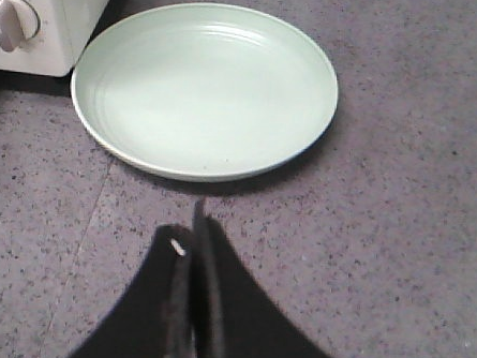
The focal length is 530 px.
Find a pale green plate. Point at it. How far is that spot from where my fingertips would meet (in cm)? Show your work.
Where the fingertips would meet: pixel (193, 264), depth ≈ 11.7 cm
Pale green plate: pixel (205, 95), depth ≈ 41.3 cm
Ahead = object depth - fingertip depth = 41.3 - 11.7 = 29.6 cm
Right of the fingertips ≈ 1.7 cm
Down from the fingertips ≈ -5.0 cm
Straight-line distance = sqrt(ahead^2 + right^2 + down^2) = sqrt(29.6^2 + 1.7^2 + (-5.0)^2) = 30.1 cm
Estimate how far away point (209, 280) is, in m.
0.087
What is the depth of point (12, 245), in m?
0.322
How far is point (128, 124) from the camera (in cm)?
38.8
